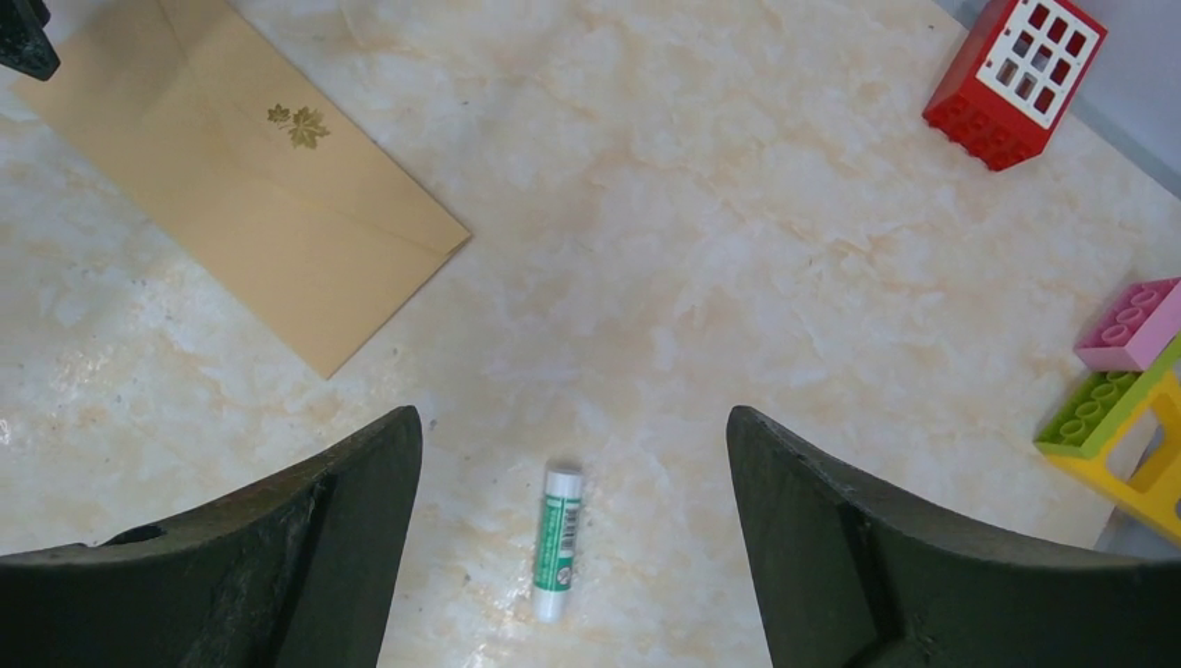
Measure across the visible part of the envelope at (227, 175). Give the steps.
Physical span ≈ 11.0 cm
Opposite edges: (171, 235), (313, 85)
Apparent span = √((313 - 171)² + (235 - 85)²) = 207 px
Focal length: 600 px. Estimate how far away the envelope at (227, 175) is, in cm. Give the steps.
Depth = focal length · physical span / apparent span = 600 · 11.0 / 207 = 31.9 cm
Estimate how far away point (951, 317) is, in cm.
37.2
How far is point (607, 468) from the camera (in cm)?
33.5
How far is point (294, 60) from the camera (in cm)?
32.9
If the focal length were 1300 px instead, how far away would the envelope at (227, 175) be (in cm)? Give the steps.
Depth = focal length · physical span / apparent span = 1300 · 11.0 / 207 = 69.1 cm
